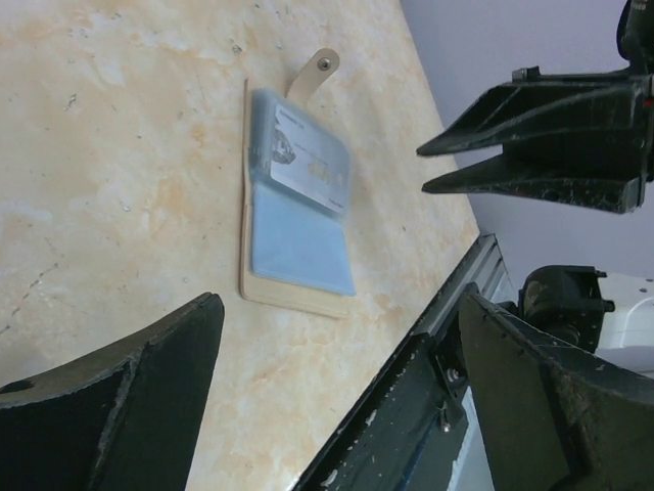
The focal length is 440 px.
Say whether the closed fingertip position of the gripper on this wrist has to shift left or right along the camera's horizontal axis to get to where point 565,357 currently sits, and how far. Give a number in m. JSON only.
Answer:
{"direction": "right", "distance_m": 0.045}

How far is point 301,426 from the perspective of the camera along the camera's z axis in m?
0.270

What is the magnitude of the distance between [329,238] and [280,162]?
69mm

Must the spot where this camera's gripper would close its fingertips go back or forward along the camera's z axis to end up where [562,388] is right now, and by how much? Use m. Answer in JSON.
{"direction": "back", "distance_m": 0.070}

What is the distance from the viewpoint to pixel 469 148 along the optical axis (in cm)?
27.1

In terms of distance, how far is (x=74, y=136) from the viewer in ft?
0.653

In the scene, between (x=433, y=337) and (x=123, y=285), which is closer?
(x=123, y=285)

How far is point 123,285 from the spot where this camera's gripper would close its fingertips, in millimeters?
109

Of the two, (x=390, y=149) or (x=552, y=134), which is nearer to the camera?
(x=552, y=134)

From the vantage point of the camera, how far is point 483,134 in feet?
0.897

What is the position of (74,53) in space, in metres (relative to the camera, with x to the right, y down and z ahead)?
(-0.119, -0.090, 0.209)

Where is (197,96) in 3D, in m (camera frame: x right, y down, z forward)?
(-0.078, -0.090, 0.268)

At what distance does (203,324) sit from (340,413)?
0.205 metres

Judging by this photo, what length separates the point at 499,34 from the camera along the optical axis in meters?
0.676

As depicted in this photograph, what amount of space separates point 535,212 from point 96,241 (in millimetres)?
704

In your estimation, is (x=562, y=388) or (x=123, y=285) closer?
(x=562, y=388)

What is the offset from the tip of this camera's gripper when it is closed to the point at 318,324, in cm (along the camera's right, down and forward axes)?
(-1.0, 3.6, 15.9)

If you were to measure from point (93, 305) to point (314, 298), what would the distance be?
0.153 m

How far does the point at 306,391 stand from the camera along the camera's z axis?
0.282 meters

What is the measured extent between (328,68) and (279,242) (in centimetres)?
15.6

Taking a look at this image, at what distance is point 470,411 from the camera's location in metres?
0.477

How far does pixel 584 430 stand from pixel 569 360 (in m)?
0.018

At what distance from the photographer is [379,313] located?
1.255 ft

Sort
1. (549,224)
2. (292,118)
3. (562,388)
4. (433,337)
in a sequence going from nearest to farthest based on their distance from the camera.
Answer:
(562,388) → (292,118) → (433,337) → (549,224)

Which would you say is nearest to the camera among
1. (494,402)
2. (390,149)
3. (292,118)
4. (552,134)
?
(494,402)

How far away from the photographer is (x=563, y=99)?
248mm

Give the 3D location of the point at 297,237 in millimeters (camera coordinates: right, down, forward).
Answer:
(-19, -5, 297)
